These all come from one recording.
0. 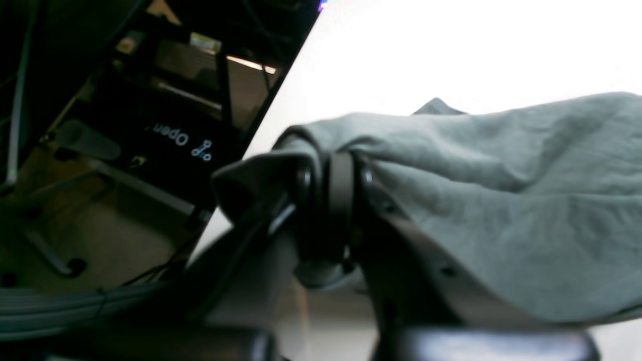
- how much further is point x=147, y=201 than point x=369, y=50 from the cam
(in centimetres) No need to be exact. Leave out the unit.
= 79
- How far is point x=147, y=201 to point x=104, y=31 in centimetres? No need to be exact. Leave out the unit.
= 88
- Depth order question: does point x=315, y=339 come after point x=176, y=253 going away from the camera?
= Nope
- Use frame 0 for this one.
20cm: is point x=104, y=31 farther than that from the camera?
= Yep
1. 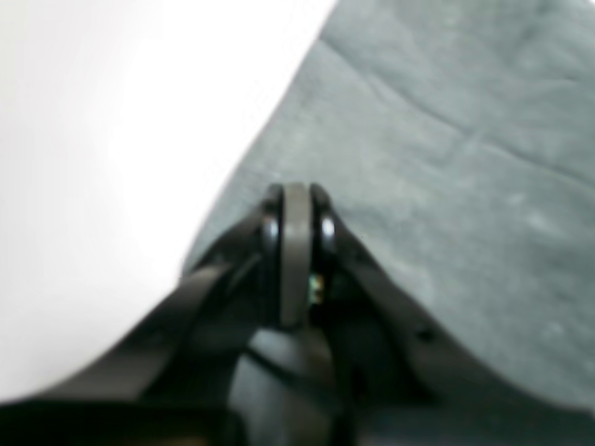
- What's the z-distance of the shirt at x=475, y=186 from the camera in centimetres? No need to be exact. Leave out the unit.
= 12
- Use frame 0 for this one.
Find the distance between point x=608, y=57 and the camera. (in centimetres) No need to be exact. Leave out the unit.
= 33
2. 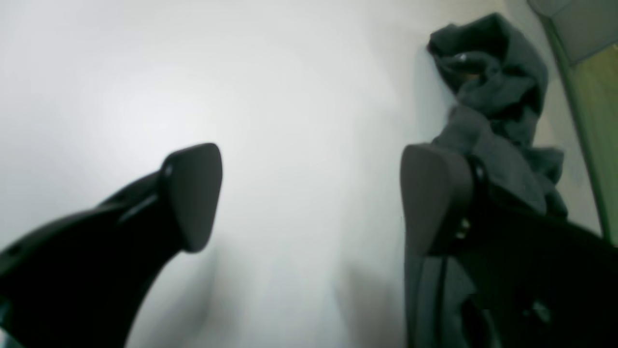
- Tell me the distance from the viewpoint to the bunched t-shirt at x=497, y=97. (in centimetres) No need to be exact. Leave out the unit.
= 27
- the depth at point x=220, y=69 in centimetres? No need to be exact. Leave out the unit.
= 20
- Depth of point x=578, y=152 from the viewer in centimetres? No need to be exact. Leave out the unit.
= 39
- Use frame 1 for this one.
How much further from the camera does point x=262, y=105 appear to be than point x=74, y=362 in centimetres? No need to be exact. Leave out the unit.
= 3
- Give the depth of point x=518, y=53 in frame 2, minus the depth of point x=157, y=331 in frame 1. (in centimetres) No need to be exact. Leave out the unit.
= 21
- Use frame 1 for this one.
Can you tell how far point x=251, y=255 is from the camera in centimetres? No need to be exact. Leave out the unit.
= 9
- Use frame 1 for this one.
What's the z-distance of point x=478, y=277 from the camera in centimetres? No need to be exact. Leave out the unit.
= 12
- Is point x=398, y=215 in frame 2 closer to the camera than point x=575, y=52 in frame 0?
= Yep
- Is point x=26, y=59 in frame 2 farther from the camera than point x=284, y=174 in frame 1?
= Yep
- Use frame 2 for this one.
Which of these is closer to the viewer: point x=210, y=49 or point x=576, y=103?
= point x=210, y=49
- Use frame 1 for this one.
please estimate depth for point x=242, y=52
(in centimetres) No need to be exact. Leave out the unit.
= 14
